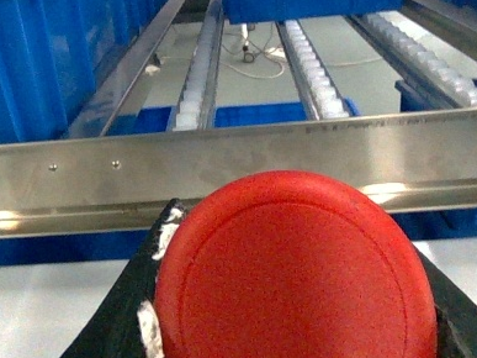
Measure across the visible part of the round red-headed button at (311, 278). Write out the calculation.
Real size: about 3.7 cm
Edges: (158, 278), (427, 278)
Size in the image = 427 - 158 = 269 px
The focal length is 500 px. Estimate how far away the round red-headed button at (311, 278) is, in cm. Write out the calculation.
Depth = focal length * real size / size in the image = 500 * 3.7 / 269 = 6.9 cm
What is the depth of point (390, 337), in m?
0.069
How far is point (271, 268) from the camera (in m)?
0.068
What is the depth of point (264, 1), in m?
0.884
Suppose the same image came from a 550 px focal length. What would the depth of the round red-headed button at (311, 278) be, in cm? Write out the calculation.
Depth = focal length * real size / size in the image = 550 * 3.7 / 269 = 7.6 cm
